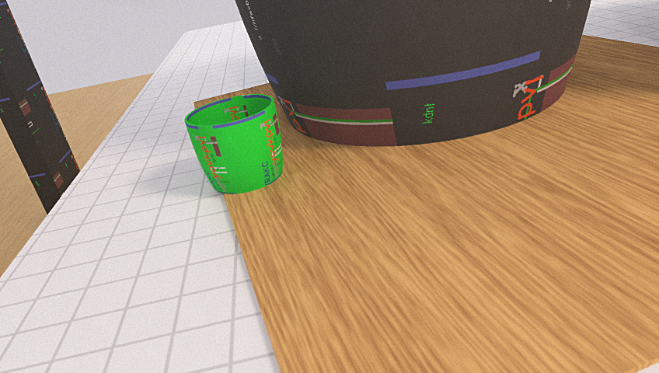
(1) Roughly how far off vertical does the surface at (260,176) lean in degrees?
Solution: 11
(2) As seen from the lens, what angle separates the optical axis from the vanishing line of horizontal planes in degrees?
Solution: 26
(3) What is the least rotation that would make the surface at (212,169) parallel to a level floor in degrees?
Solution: 83
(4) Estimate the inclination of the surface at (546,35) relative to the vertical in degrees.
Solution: 11
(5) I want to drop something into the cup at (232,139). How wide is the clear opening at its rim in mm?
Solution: 49
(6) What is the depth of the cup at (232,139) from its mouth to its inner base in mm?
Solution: 41
